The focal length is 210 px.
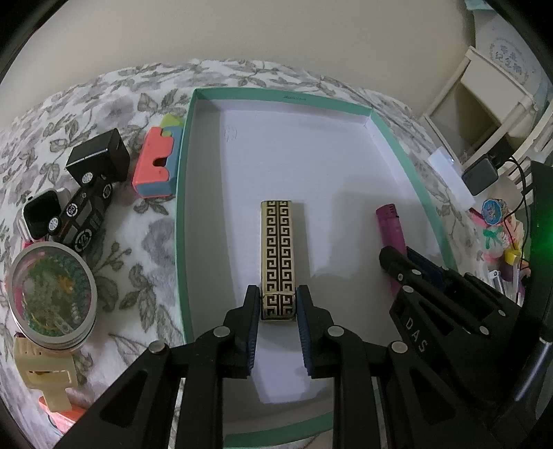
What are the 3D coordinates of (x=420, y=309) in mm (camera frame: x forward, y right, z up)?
(78, 68, -34)

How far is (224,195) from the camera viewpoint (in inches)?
6.31

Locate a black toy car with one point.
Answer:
[83, 221]

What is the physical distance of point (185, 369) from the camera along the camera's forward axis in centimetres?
6.3

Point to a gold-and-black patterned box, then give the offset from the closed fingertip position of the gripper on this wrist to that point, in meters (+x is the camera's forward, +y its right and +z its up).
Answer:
[278, 249], offset (0.002, 0.002, 0.027)

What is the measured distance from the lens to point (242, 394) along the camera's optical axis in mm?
107

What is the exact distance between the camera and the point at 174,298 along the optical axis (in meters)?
0.125

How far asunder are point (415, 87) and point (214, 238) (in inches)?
22.36

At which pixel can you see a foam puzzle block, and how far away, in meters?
[157, 166], 0.143 meters

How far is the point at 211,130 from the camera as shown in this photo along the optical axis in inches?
7.36

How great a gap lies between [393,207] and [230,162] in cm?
14.9

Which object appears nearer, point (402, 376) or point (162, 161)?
point (402, 376)

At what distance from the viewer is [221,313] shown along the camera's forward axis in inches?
4.94

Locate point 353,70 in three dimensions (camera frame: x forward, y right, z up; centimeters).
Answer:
(32.4, 16.6, 35.3)

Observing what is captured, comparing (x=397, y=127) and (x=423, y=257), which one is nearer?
(x=423, y=257)

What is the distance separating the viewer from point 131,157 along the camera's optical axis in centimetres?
16.0

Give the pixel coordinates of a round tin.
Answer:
[52, 294]

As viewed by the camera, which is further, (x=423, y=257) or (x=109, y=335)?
(x=423, y=257)

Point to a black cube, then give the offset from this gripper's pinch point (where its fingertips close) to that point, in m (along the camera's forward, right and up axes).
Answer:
(100,159), offset (-0.015, -0.137, 0.096)

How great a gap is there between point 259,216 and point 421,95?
21.90 inches

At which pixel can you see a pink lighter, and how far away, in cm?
(391,228), 16.3 cm

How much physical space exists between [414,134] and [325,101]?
0.228m

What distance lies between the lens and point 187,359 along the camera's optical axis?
6.5cm
